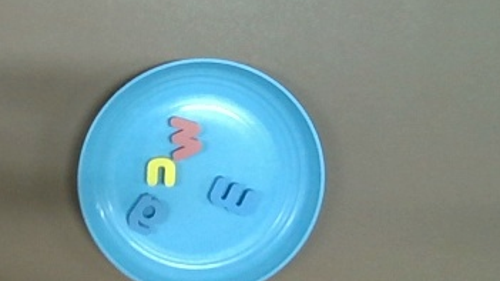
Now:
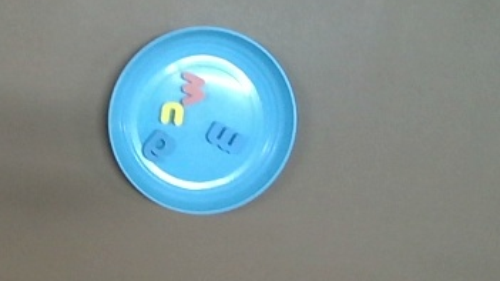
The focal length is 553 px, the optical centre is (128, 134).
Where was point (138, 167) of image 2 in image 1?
[124, 243]
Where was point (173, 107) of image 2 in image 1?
[161, 164]
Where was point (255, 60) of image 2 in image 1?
[264, 94]
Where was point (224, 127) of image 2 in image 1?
[230, 183]
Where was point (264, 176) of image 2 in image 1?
[287, 242]
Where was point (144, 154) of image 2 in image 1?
[130, 226]
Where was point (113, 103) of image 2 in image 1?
[82, 167]
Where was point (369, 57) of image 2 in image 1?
[414, 76]
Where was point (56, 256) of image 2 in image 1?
out of view
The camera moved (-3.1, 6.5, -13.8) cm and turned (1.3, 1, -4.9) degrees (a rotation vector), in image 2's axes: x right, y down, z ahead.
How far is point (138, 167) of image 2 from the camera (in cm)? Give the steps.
Match in image 1: (124, 243)
Lens distortion: small
With the camera's turn undone = (124, 243) rotated by (-1.3, -1, 4.9) degrees = (104, 255)
Disparity in y = 255 - 167 = 88 px
Pixels from centre = 255 - 134 = 121 px
Depth = (focal length · move down - pixels from centre · move ahead) / disparity = (553 · 6.5 - 121 · (-13.8)) / 88 = (3594.5 - (-1669.8)) / 88 = 5264.3 / 88 = 59.8 cm
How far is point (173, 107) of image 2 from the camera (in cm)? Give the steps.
Match in image 1: (161, 164)
Lens distortion: small
With the camera's turn undone = (161, 164) rotated by (-1.3, -1, 4.9) degrees = (148, 179)
Disparity in y = 179 - 107 = 72 px
Pixels from centre = 179 - 134 = 45 px
Depth = (focal length · move down - pixels from centre · move ahead) / disparity = (553 · 6.5 - 45 · (-13.8)) / 72 = (3594.5 - (-621)) / 72 = 4215.5 / 72 = 58.5 cm
